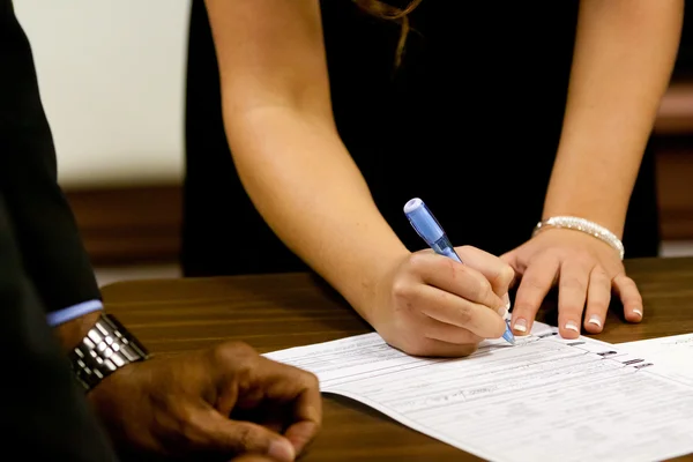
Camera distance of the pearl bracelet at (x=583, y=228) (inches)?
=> Approximately 46.4 inches
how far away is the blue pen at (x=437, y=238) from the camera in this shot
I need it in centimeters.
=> Approximately 98.4 centimeters
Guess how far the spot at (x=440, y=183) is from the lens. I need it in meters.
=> Approximately 1.380 meters
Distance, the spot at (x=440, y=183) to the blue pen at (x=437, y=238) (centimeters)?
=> Approximately 40.0 centimeters
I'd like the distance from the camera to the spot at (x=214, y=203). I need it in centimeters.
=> Approximately 138.4 centimeters
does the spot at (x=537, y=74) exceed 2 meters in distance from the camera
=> No
